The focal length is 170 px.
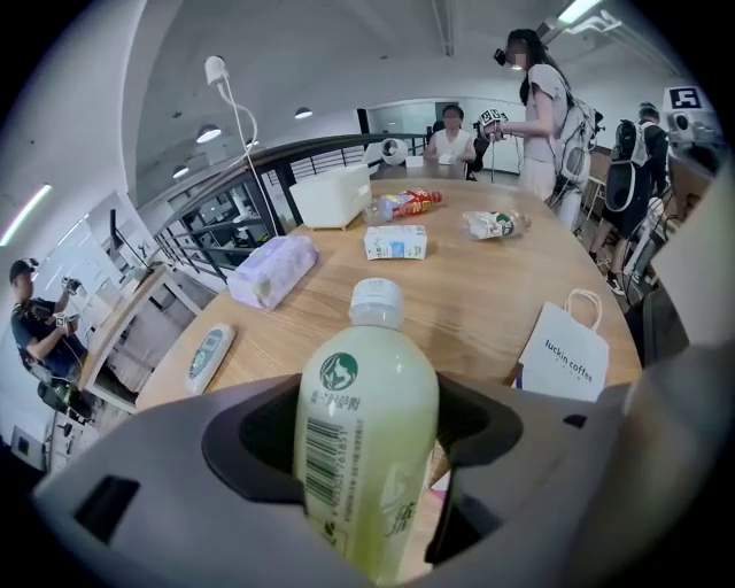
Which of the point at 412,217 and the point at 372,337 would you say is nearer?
the point at 372,337

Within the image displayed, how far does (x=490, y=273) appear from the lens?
234 mm

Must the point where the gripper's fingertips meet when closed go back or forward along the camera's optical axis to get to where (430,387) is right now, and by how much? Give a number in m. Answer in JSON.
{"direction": "back", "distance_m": 0.046}

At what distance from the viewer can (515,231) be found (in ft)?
0.90

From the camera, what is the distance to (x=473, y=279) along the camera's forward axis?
23.3 cm

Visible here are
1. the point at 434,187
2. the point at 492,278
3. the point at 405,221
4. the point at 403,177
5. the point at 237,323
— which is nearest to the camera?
the point at 492,278

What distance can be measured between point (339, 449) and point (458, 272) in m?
0.27

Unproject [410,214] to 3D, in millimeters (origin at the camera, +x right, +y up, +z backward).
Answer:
(115, 191, -413)

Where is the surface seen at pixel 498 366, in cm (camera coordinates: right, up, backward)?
(13.9, -8.1, -14.5)

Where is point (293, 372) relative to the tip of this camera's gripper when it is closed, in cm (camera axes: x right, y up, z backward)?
(-9.3, -4.5, -7.4)

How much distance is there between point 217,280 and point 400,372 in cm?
229.7

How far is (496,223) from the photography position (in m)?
0.27

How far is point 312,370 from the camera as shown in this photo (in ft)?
0.23

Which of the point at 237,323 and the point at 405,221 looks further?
the point at 405,221

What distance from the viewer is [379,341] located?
0.227 ft

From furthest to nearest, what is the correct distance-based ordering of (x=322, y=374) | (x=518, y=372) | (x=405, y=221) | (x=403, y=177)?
(x=403, y=177) > (x=405, y=221) > (x=518, y=372) > (x=322, y=374)

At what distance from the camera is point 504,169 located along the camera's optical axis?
336.2 cm

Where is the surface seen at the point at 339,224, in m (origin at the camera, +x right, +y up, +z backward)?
(-0.062, 0.156, -0.400)

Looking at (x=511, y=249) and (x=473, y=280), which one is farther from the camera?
(x=511, y=249)

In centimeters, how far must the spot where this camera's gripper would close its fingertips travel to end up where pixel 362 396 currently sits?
5.6

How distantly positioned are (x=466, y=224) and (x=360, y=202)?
0.27 metres

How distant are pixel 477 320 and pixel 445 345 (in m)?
0.05

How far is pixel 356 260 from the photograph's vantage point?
0.32 metres

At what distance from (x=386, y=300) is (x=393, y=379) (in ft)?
0.12

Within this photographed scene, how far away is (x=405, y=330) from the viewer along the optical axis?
0.20 metres

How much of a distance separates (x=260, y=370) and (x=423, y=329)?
212 millimetres

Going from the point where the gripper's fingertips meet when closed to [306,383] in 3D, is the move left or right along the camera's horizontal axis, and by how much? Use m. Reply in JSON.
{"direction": "left", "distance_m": 0.033}
